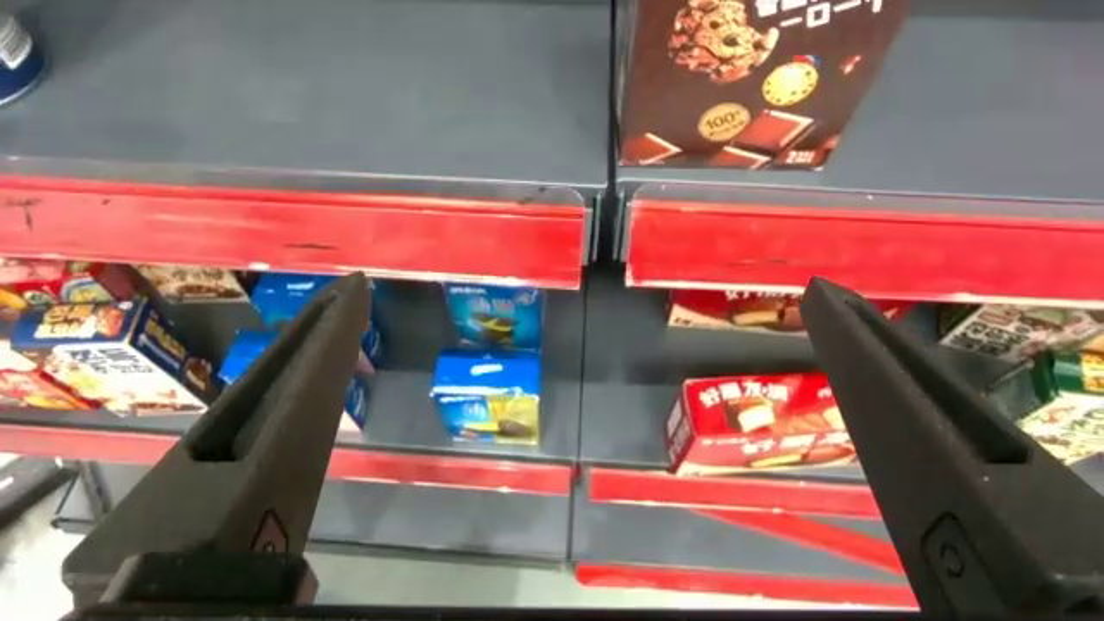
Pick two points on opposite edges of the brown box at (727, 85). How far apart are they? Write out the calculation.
True size ≈ 8.9 cm
Edge pixels: (621, 85), (870, 85)
Size in the image = 870 - 621 = 249 px
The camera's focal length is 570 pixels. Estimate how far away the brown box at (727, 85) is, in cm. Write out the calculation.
Distance = focal length * true size / size in the image = 570 * 8.9 / 249 = 20.4 cm
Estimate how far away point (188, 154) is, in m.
0.258
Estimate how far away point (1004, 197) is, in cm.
23.0
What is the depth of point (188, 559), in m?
0.062
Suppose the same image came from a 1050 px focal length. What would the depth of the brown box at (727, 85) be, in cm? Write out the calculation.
Distance = focal length * true size / size in the image = 1050 * 8.9 / 249 = 37.5 cm
